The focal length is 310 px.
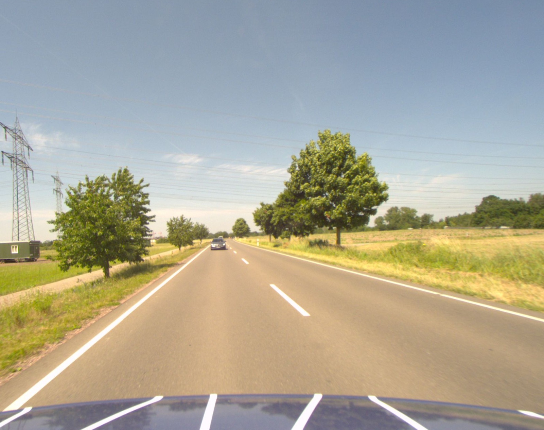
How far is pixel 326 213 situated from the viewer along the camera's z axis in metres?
26.1

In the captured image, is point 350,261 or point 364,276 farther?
point 350,261

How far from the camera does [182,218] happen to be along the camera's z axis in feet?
148

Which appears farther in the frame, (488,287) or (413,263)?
(413,263)

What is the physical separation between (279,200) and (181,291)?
102ft

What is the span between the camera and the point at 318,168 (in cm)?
2374

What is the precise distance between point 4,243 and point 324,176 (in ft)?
164

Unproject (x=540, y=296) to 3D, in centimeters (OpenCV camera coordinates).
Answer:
(606, 193, 836)

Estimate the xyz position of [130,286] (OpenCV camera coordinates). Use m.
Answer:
(-5.23, 2.61, 10.52)

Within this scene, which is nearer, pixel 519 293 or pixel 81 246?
pixel 519 293

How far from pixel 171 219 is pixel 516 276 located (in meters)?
41.2

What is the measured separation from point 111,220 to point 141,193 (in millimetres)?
4325

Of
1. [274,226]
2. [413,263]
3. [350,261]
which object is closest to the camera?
[413,263]

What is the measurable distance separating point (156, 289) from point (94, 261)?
217 inches

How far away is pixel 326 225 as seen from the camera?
83.7 feet

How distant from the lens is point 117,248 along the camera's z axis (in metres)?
13.8

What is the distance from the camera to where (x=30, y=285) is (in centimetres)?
1701

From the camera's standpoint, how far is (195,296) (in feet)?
27.6

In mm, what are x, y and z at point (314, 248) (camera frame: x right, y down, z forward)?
(3310, 2897, 26968)

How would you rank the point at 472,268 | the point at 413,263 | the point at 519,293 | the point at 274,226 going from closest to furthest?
1. the point at 519,293
2. the point at 472,268
3. the point at 413,263
4. the point at 274,226

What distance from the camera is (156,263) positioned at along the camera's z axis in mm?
19940

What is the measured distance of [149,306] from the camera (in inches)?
278

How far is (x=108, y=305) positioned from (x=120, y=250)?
6.91 m
